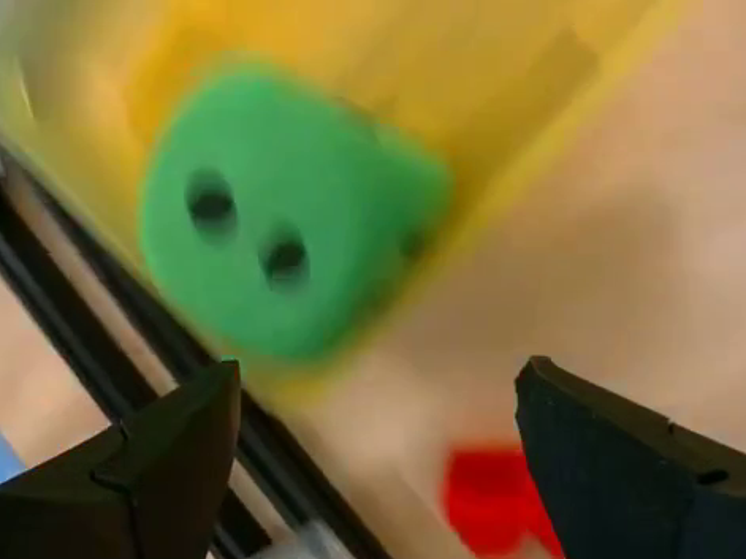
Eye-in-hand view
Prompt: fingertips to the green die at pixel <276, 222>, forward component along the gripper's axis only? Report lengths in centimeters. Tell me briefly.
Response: Approximately 6.1 cm.

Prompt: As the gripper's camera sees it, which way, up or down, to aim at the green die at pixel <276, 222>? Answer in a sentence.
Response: That's a move up.

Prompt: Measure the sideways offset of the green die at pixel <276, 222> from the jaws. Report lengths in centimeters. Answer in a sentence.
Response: It's 2.6 cm left.

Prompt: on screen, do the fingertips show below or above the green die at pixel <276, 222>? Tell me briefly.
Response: In the shot, the fingertips are below the green die at pixel <276, 222>.

